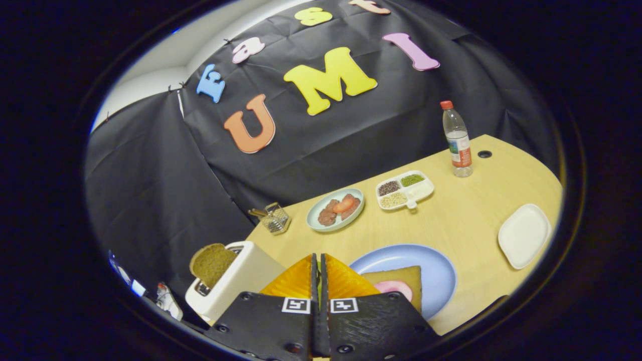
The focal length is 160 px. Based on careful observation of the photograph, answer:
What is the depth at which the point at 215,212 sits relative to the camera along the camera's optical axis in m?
0.78

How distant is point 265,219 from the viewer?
20.83 inches

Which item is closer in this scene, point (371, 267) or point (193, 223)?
point (371, 267)

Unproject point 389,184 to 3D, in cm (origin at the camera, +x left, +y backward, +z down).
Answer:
(-21.0, -50.1, 0.2)

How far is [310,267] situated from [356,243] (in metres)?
0.26

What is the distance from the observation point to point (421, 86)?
497mm

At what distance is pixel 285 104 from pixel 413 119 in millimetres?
603

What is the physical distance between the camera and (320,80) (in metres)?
0.59

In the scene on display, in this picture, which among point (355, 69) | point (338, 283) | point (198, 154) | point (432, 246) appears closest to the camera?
point (338, 283)

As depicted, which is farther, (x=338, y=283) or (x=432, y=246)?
(x=432, y=246)

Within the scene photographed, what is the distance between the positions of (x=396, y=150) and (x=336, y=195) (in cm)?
36.9

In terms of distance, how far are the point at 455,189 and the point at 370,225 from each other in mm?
256

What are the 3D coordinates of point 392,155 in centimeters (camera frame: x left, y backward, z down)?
(-31.0, -69.1, -14.9)

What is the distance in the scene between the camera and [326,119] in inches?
26.72

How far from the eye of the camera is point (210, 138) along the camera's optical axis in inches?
30.12

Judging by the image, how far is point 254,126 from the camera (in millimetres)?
743

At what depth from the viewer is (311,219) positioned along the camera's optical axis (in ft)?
1.68
